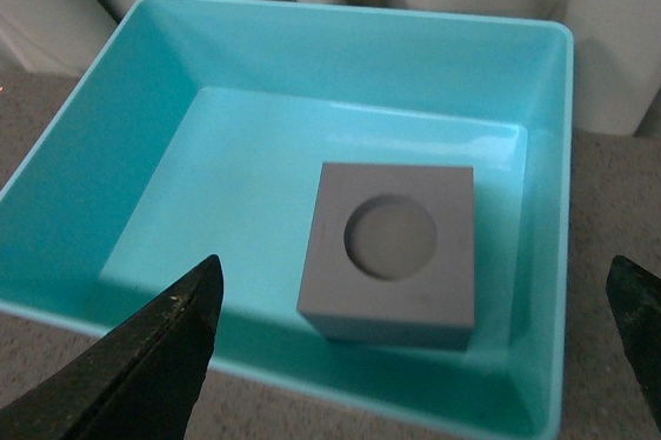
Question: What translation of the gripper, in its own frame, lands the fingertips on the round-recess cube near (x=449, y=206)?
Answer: Right 3.7 cm, then down 8.2 cm, then forward 13.8 cm.

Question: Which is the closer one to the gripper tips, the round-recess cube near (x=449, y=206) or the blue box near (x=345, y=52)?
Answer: The round-recess cube.

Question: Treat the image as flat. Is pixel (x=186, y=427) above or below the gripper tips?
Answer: Below.

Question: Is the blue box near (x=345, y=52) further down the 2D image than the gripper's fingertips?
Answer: No.

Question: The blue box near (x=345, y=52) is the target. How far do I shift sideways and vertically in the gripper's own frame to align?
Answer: Left 2.6 cm, then down 3.6 cm.

